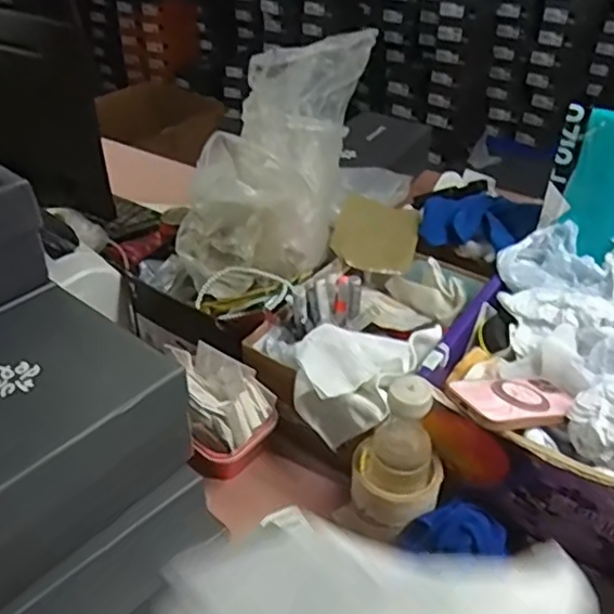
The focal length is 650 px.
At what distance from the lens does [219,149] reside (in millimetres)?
874

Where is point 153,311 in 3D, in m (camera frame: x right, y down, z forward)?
(-0.203, 0.006, 0.857)

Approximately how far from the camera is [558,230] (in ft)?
2.580

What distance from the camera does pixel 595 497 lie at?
57.5 centimetres

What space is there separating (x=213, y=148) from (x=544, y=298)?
0.465 metres

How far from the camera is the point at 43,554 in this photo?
42.7 cm

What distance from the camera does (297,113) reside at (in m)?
0.842

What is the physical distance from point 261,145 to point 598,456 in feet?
1.796

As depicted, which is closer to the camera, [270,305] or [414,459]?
[414,459]

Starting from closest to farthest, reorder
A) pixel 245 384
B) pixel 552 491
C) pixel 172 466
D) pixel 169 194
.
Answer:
1. pixel 172 466
2. pixel 552 491
3. pixel 245 384
4. pixel 169 194

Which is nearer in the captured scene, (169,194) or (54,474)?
(54,474)

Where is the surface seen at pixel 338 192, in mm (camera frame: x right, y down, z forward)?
(50, -181, 1022)

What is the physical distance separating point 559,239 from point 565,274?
0.157ft

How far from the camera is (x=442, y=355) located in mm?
676

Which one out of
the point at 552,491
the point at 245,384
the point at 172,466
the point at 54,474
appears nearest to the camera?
the point at 54,474

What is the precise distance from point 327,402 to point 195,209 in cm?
34.7

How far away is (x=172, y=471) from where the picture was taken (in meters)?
0.496

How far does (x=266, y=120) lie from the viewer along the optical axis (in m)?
0.849

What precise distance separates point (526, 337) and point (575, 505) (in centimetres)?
19.7

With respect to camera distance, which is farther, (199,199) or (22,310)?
(199,199)

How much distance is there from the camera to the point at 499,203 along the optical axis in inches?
35.37

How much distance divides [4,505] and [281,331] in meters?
0.447

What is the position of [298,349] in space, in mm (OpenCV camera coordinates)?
(-10, 47, 716)
